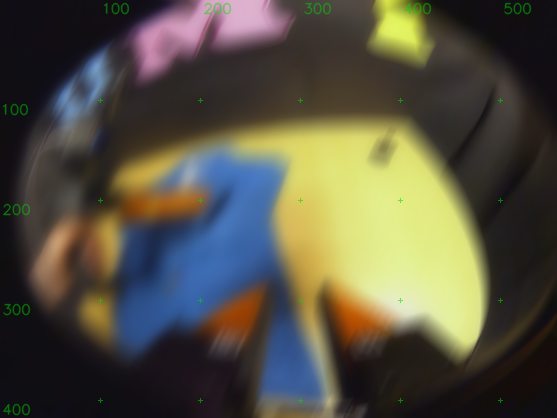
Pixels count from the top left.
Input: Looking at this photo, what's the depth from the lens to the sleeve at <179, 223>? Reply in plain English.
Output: Relative to the camera, the sleeve at <179, 223> sits at a depth of 318 mm.
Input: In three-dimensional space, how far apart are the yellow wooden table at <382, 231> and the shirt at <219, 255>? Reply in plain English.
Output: The yellow wooden table at <382, 231> and the shirt at <219, 255> sit about 274 mm from each other.
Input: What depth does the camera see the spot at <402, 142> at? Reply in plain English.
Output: The spot at <402, 142> appears at a camera distance of 407 mm.
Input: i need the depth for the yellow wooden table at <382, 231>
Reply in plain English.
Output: The yellow wooden table at <382, 231> lies at roughly 271 mm from the camera.
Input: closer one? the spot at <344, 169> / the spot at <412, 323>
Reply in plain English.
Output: In the comparison between the spot at <344, 169> and the spot at <412, 323>, the closer to the camera is the spot at <412, 323>.
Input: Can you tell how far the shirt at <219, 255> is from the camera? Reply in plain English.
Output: From where the picture was taken, the shirt at <219, 255> is about 292 mm away.
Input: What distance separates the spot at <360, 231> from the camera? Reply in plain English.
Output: The spot at <360, 231> sits 280 mm from the camera.
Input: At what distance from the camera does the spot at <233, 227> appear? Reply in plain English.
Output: In this image, the depth of the spot at <233, 227> is roughly 288 mm.
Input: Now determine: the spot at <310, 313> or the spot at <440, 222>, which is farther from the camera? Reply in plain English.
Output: Given the spot at <310, 313> and the spot at <440, 222>, the farther one from the lens is the spot at <440, 222>.
